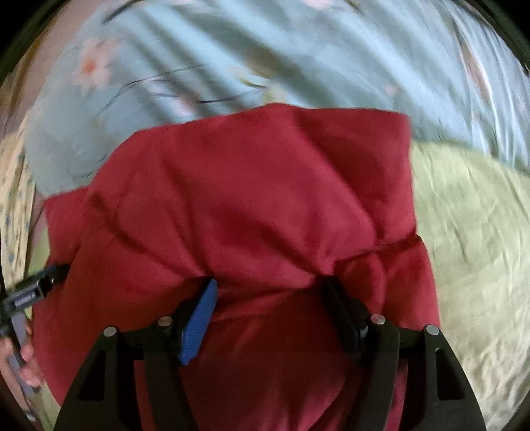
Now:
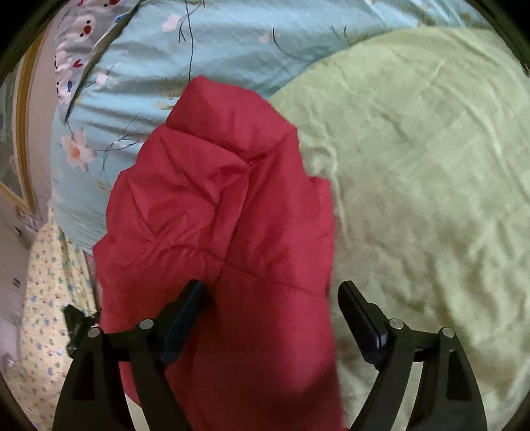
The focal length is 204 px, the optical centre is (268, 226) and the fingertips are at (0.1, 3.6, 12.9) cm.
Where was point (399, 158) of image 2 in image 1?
[461, 278]
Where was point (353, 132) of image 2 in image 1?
[432, 235]
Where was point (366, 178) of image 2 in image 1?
[439, 286]
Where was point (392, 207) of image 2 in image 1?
[449, 316]
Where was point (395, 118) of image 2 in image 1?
[463, 239]
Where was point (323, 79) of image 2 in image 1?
[415, 163]
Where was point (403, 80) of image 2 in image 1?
[471, 205]
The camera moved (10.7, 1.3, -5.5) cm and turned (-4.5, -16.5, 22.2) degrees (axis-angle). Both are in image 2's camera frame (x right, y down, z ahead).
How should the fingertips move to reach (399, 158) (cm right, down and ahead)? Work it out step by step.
Match in image 1: (461, 278)
Lens distortion: too large to triangulate
Depth ≈ 11.5 cm
Right of the camera ≈ 9.2 cm
Down from the camera ≈ -4.7 cm
From the fingertips = (right, down, depth) − fingertips = (9.2, -4.7, 11.5) − (0.1, 3.6, 12.9) = (9.1, -8.3, -1.4) cm
Between the fingers? no
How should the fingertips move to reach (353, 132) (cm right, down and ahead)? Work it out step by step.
Match in image 1: (432, 235)
Lens distortion: too large to triangulate
Depth ≈ 14.8 cm
Right of the camera ≈ 7.2 cm
Down from the camera ≈ -7.9 cm
From the fingertips = (right, down, depth) − fingertips = (7.2, -7.9, 14.8) − (0.1, 3.6, 12.9) = (7.1, -11.5, 1.9) cm
Between the fingers? no
